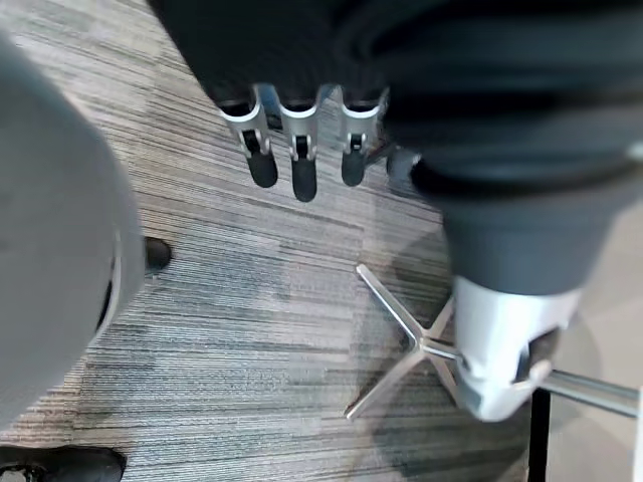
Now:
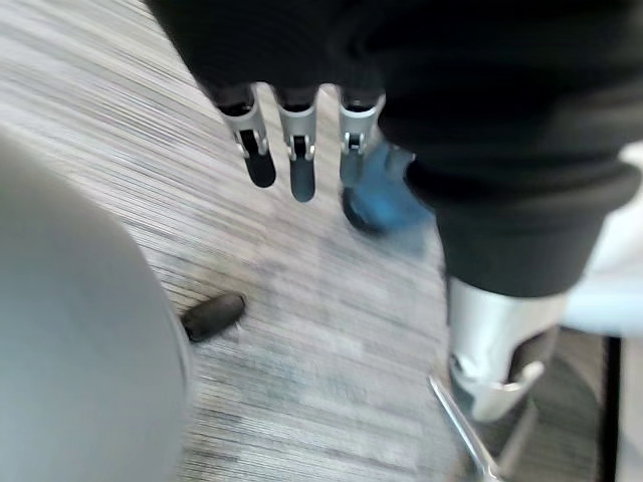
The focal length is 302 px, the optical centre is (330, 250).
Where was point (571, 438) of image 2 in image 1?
hidden
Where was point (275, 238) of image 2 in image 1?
[160, 141]
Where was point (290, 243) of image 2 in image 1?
[180, 146]
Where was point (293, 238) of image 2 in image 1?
[183, 141]
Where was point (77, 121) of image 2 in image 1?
out of view
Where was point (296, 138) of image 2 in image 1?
on the gripper
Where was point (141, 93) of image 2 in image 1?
out of view
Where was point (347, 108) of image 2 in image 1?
on the gripper
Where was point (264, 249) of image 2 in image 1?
[147, 154]
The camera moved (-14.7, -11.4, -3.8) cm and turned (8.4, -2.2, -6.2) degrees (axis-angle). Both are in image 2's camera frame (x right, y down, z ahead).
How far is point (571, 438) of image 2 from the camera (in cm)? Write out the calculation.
Match in image 1: hidden, so can't triangulate
Estimated depth ~ 81.1 cm
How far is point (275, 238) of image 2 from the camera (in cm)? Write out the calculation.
Match in image 1: (160, 141)
Lens distortion: small
With the camera's turn undone = (160, 141) rotated by (-8.4, 2.2, 6.2) degrees = (191, 175)
Shift in x = 191 - 275 = -84 px
Pixels from centre = 191 - 330 = -139 px
Depth = (focal length * move right - pixels from centre * move ahead) / shift = (302 * (-14.7) - (-139) * (-3.8)) / (-84) = (-4439.4 - 528.2) / (-84) = -4967.6 / (-84) = 59.1 cm
